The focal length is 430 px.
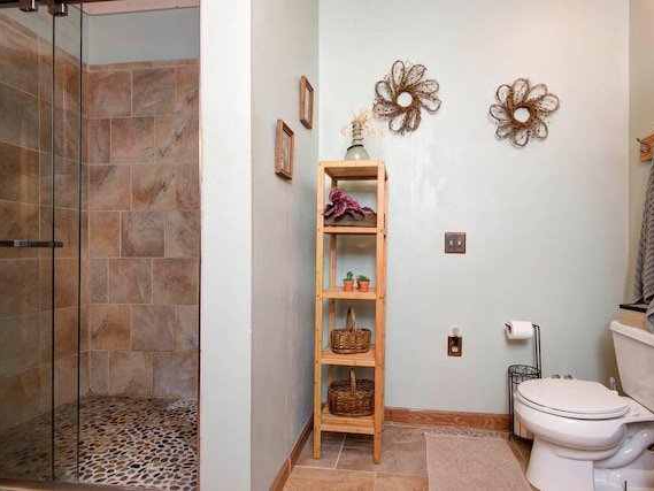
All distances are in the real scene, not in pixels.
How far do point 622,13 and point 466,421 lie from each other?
7.71ft

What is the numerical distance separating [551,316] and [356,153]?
4.52 feet

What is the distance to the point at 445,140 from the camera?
242 centimetres

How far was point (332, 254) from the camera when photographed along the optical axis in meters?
2.40

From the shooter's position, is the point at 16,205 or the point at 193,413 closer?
the point at 16,205

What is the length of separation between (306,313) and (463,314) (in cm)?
89

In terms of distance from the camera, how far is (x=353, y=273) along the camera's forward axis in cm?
251

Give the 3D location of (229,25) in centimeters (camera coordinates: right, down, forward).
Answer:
(-33, -74, 146)

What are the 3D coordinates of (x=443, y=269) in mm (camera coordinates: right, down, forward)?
(656, 137, 2429)

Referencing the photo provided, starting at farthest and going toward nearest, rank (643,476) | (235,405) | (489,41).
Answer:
(489,41) → (643,476) → (235,405)

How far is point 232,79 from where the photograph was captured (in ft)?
4.79

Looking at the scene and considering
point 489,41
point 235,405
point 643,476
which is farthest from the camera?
point 489,41

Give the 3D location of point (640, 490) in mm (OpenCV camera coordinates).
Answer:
(1322, 1031, 1809)

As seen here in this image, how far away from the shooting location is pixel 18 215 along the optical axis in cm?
189

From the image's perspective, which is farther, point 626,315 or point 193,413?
point 193,413

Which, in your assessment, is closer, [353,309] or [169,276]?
[353,309]

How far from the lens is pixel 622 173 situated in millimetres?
2288

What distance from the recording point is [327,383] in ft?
8.16

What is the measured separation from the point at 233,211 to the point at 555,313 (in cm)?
186

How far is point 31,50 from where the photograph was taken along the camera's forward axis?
190 cm

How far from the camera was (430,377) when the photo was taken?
2.43 metres

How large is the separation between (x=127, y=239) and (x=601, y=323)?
286cm

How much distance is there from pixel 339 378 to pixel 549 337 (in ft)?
3.88
